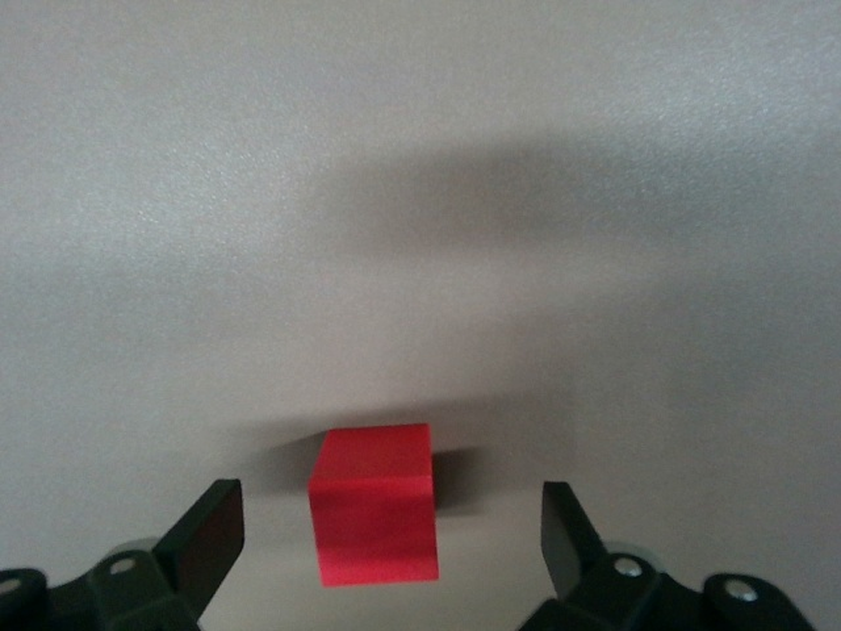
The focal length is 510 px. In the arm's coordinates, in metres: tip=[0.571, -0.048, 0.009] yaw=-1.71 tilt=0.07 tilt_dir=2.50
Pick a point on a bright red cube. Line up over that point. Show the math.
Bright red cube: pixel (375, 505)
Where the gripper would land: (392, 513)
Offset right in the image ≈ -0.002 m
Offset up in the image ≈ 0.018 m
Image right, in the arm's axes = (cos(yaw), sin(yaw)) = (cos(-1.71), sin(-1.71)) = (-0.139, -0.990)
Image up, in the arm's axes = (-sin(yaw), cos(yaw)) = (0.990, -0.139)
Move = offset right × image right + offset up × image up = -0.002 × (-0.139, -0.990) + 0.018 × (0.990, -0.139) = (0.018, -0.001) m
New position = tip + move = (0.571, -0.048) + (0.018, -0.001) = (0.589, -0.049) m
Distance to move = √(0.018² + (-0.001)²) = 0.018 m
Lined up before the move (within 0.02 m)? 0.018 < 0.02, so yes
